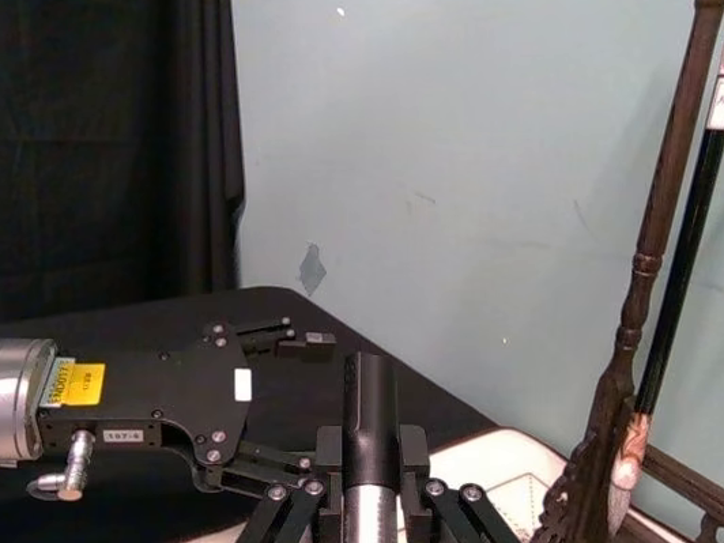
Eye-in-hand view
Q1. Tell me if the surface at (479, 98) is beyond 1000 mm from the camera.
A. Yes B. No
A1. B

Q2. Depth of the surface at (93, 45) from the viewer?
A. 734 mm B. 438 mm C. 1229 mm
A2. A

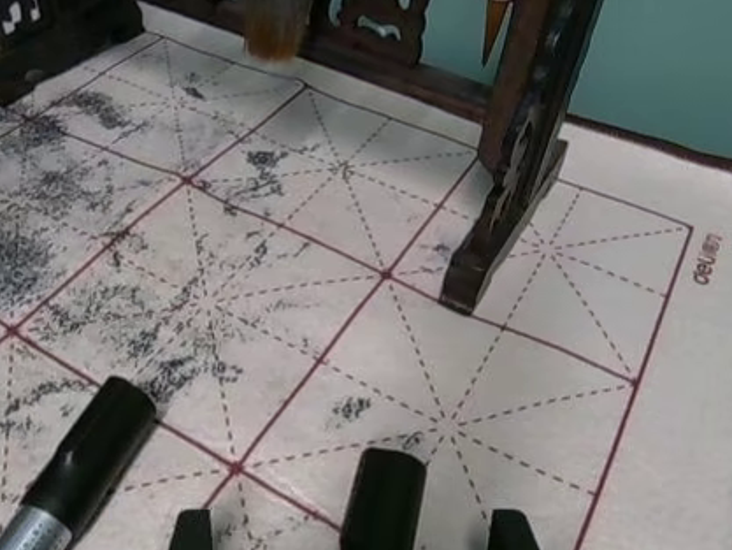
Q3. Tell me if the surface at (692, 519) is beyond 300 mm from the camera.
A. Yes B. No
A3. B

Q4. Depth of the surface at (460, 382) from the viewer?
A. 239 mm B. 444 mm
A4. A

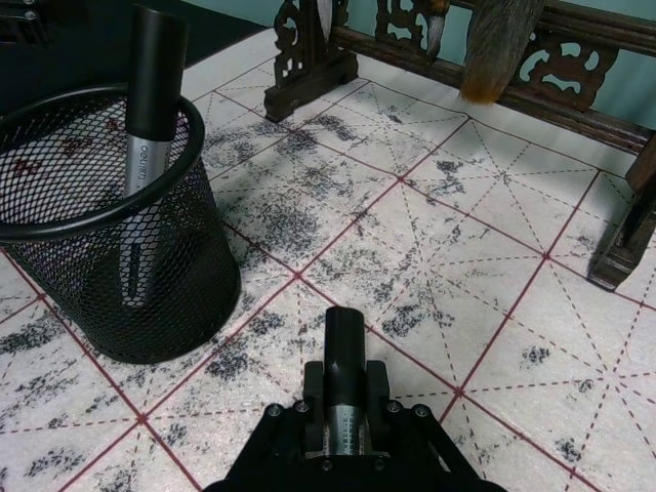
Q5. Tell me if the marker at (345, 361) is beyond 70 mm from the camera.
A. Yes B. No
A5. A

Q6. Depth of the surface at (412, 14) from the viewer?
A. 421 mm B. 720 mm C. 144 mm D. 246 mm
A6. D

